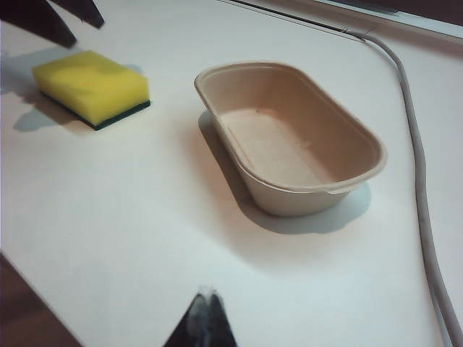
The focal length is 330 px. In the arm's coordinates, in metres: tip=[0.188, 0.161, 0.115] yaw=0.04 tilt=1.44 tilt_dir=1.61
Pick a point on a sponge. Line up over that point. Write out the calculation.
Sponge: at (90, 82)
Spot straight below the gripper: below the picture
Offset right in the picture ≈ -0.140 m
Offset up in the picture ≈ 0.255 m
Picture right, in the arm's axes = (cos(yaw), sin(yaw)) = (cos(0.04), sin(0.04)) = (0.999, 0.040)
Picture up, in the arm's axes = (-sin(yaw), cos(yaw)) = (-0.040, 0.999)
Move = offset right * picture right + offset up * picture up = -0.140 * (0.999, 0.040) + 0.255 * (-0.040, 0.999) = (-0.150, 0.249) m
Target = tip + move = (0.188, 0.161) + (-0.150, 0.249) = (0.038, 0.410) m
Distance to move = sqrt((-0.150)^2 + 0.249^2) = 0.291 m
Lined up already (within 0.02 m)? 0.291 >= 0.02, so no
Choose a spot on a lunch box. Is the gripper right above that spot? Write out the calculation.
Lunch box: at (289, 199)
Spot straight below the gripper: below the picture
Offset right in the picture ≈ 0.043 m
Offset up in the picture ≈ 0.110 m
Picture right, in the arm's axes = (cos(yaw), sin(yaw)) = (cos(0.04), sin(0.04)) = (0.999, 0.040)
Picture up, in the arm's axes = (-sin(yaw), cos(yaw)) = (-0.040, 0.999)
Move = offset right * picture right + offset up * picture up = 0.043 * (0.999, 0.040) + 0.110 * (-0.040, 0.999) = (0.039, 0.112) m
Target = tip + move = (0.188, 0.161) + (0.039, 0.112) = (0.227, 0.273) m
Distance to move = sqrt(0.039^2 + 0.112^2) = 0.119 m
Lined up (within 0.02 m)? 0.119 >= 0.02, so no
